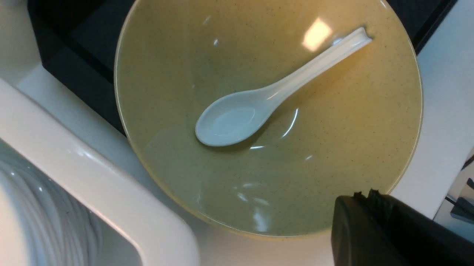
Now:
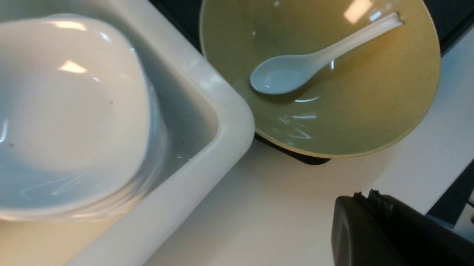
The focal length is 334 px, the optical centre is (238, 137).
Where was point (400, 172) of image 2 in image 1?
hidden
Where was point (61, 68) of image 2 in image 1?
out of view
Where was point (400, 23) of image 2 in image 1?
[368, 40]
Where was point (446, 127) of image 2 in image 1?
[428, 145]
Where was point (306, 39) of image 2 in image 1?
[258, 65]
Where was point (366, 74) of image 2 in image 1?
[333, 103]
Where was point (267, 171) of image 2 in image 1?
[233, 237]
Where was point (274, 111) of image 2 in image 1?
[231, 163]
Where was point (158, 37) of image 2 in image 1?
[34, 146]
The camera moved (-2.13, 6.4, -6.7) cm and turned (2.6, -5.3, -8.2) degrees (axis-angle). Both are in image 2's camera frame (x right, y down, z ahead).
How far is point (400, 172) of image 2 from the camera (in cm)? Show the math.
Same point in image 1: hidden, so can't triangulate
Depth ≈ 36.7 cm
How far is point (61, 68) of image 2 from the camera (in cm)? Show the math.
Same point in image 1: out of view, so can't triangulate
Depth ≈ 21.7 cm
